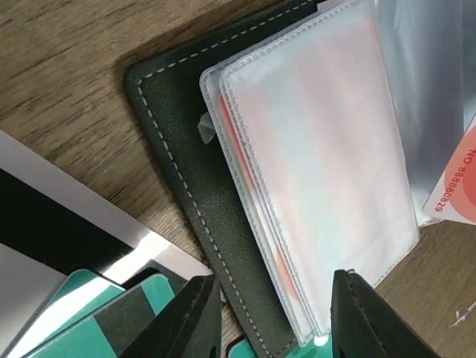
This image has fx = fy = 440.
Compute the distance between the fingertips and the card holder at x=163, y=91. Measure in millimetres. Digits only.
54
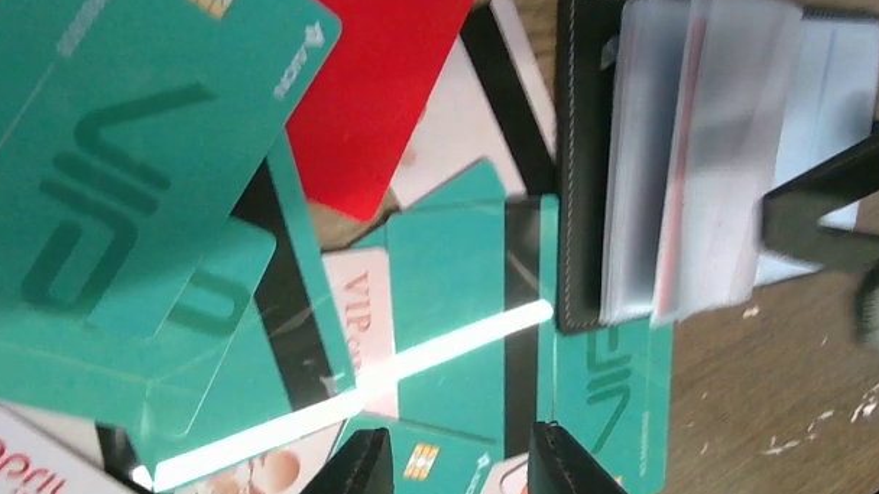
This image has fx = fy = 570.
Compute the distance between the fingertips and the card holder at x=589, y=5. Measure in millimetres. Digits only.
129
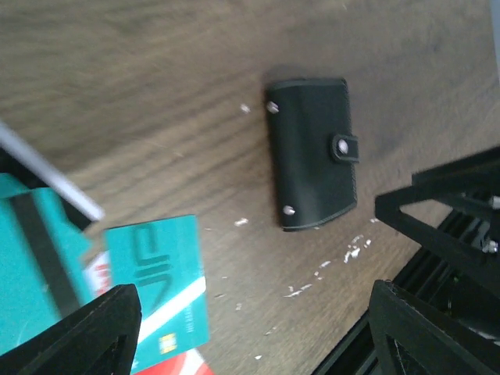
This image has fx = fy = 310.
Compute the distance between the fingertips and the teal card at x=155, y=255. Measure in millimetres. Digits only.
104
